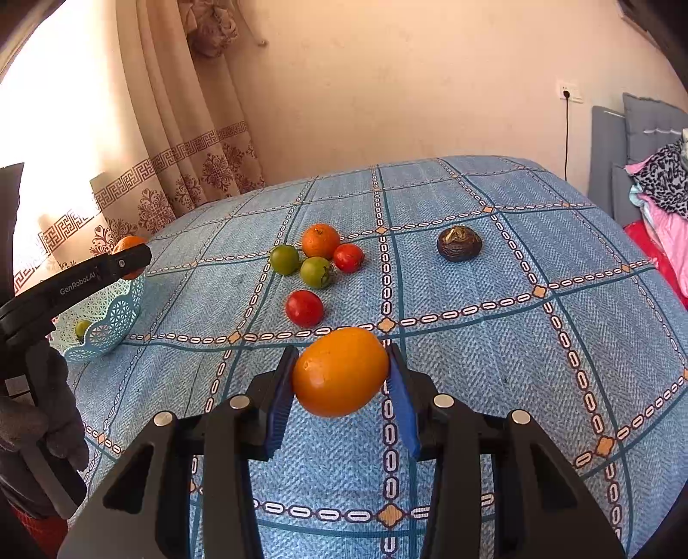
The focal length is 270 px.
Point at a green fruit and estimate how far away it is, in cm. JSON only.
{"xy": [316, 270], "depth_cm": 22.6}
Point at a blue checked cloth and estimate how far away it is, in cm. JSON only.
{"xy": [560, 323], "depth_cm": 14.0}
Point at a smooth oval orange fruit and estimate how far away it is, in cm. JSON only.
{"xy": [127, 241], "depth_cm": 16.6}
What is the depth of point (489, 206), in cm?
26.6
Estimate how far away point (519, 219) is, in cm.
24.0
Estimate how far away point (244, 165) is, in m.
1.021
